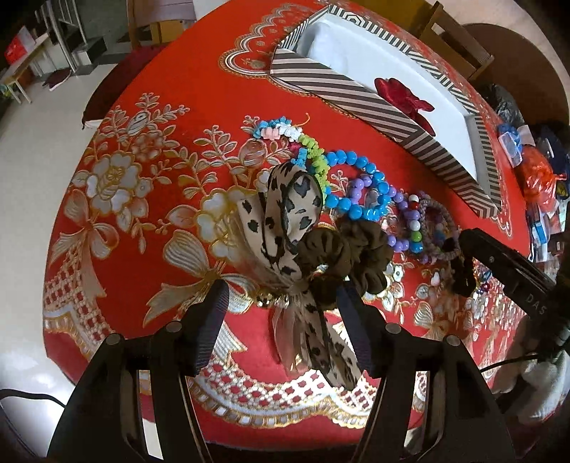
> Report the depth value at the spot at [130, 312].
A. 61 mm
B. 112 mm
B.
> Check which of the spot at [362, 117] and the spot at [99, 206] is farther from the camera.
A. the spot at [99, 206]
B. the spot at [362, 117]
B.
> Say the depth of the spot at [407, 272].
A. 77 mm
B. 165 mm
B.
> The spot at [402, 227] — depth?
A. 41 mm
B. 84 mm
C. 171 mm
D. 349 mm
C.
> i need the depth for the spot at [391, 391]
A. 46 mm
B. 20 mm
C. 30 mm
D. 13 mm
A.
